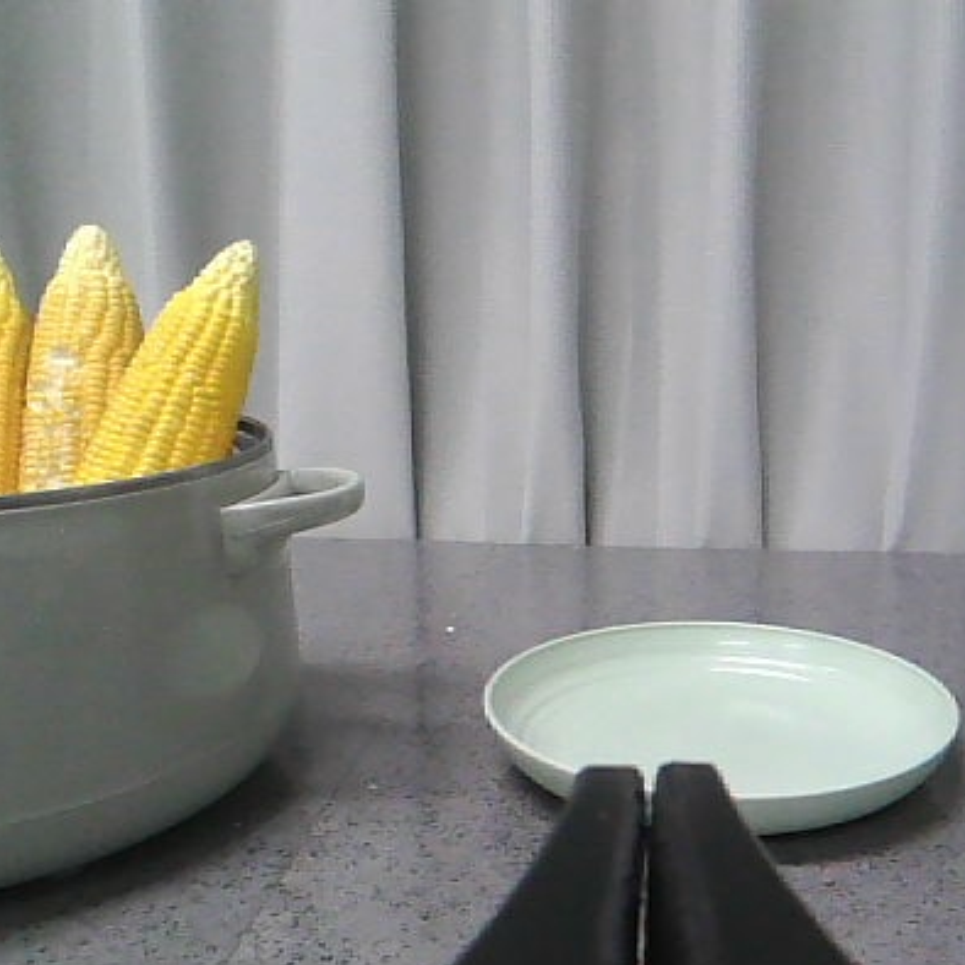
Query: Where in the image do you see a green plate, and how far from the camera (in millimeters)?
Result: (726, 699), 560 mm
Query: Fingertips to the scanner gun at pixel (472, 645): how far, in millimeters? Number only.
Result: no scanner gun visible
